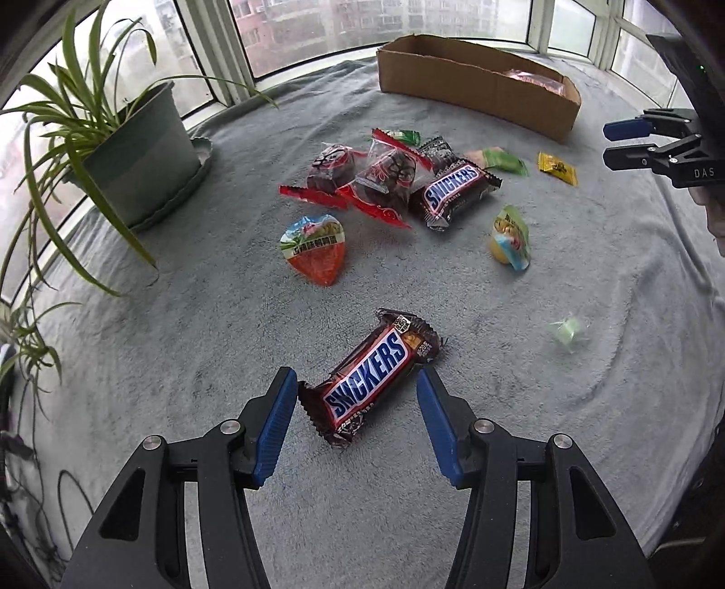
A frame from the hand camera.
Which object has the greater depth, the surface at (x=266, y=115) or the surface at (x=311, y=320)? Answer: The surface at (x=266, y=115)
Which of the surface at (x=534, y=275) and the surface at (x=299, y=447) is at the front, depth-wise? Answer: The surface at (x=299, y=447)
How far back from the lens is the surface at (x=334, y=430)? Answer: Approx. 12.4 centimetres
Given the surface at (x=572, y=149) and the surface at (x=153, y=379), return the one farther from the camera. Answer: The surface at (x=572, y=149)
